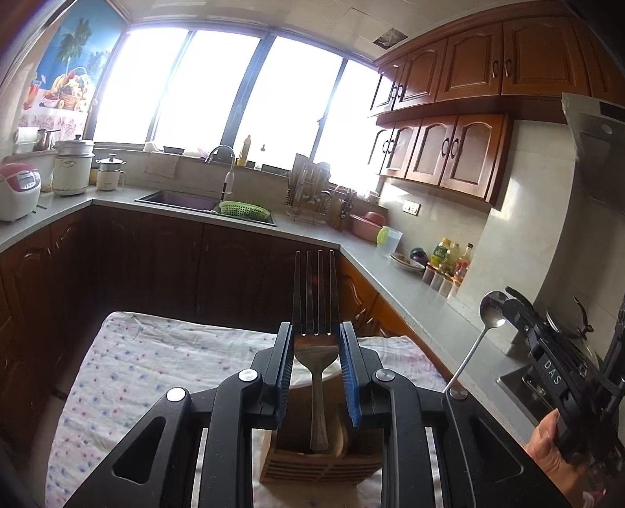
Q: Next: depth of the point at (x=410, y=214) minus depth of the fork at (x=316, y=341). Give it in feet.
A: about 4.9 feet
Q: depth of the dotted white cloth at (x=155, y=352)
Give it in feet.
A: about 1.1 feet
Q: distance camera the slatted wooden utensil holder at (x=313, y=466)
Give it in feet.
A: about 0.6 feet
